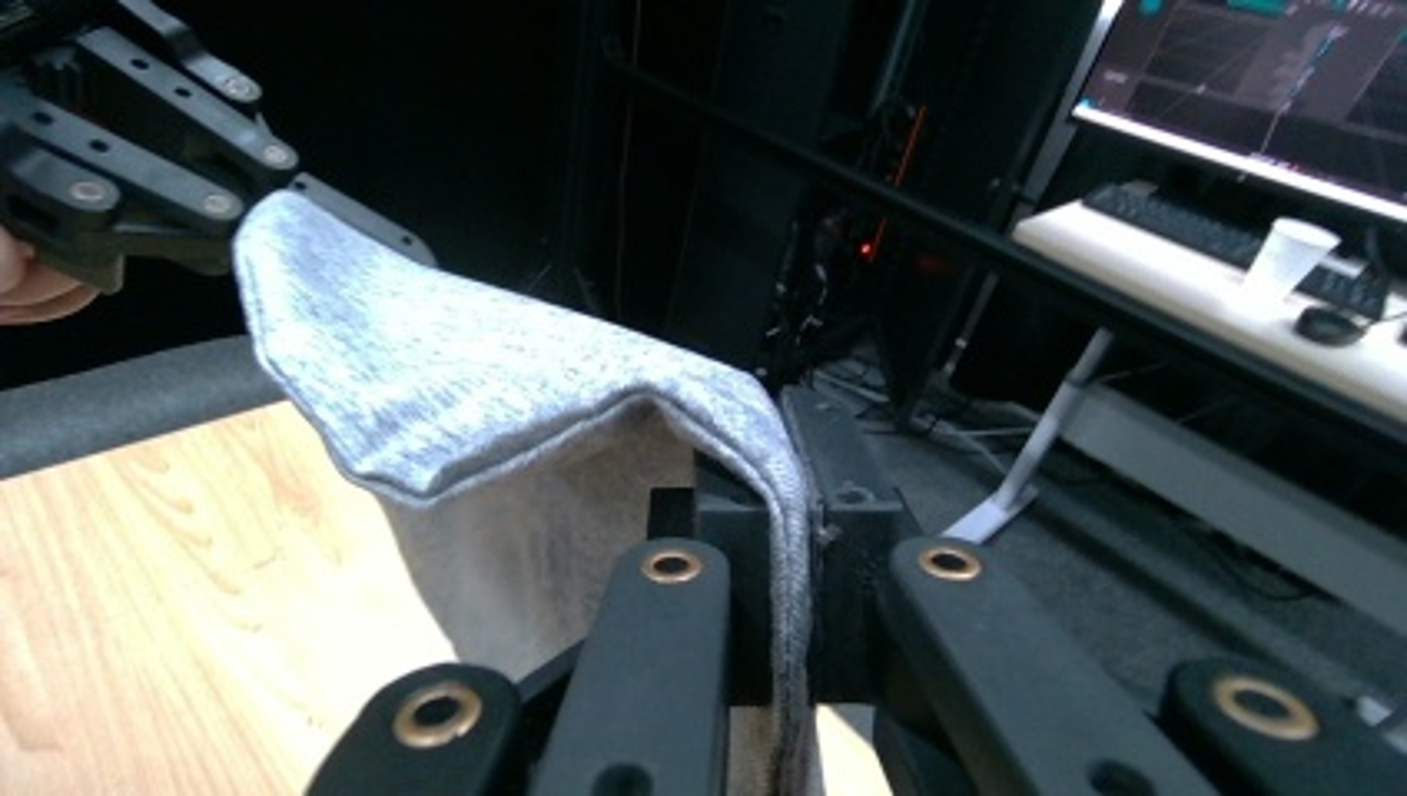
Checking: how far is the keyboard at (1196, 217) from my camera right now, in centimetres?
Somewhere near 117.1 cm.
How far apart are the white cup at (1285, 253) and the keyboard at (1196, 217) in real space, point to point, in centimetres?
It's about 23.6 cm.
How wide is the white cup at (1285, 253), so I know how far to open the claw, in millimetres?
79 mm or so.
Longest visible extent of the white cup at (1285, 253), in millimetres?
120 mm end to end.
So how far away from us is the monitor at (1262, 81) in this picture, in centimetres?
Its depth is about 109.7 cm.
